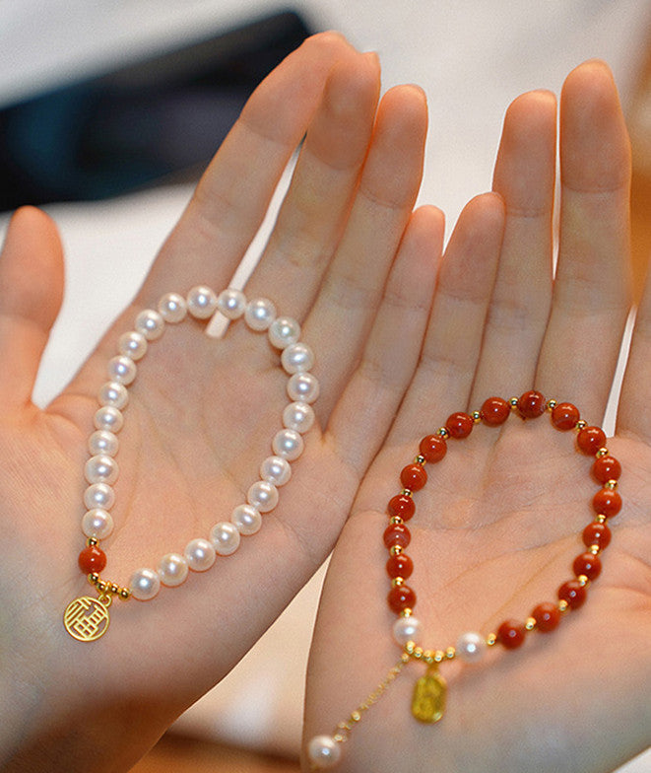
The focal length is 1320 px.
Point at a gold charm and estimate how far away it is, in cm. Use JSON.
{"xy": [429, 697], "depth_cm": 26.8}
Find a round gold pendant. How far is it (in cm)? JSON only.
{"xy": [87, 618], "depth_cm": 29.0}
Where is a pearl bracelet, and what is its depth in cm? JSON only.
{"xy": [107, 448], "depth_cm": 30.7}
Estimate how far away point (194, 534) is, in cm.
30.4
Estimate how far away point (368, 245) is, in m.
0.308
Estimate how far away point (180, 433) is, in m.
0.313
